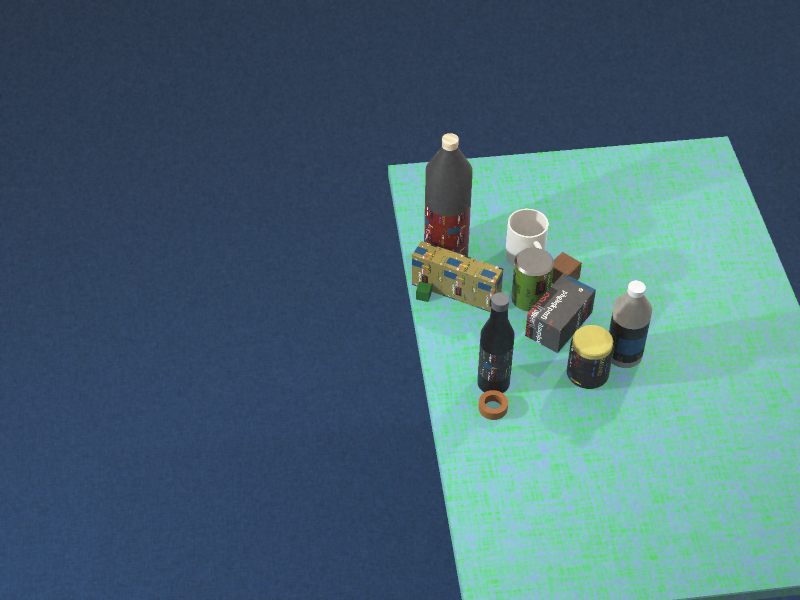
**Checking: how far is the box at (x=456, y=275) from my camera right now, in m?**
Somewhere near 2.61 m.

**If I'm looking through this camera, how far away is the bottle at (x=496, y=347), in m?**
Its depth is about 2.41 m.

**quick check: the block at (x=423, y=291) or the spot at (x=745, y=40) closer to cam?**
The block at (x=423, y=291) is closer.

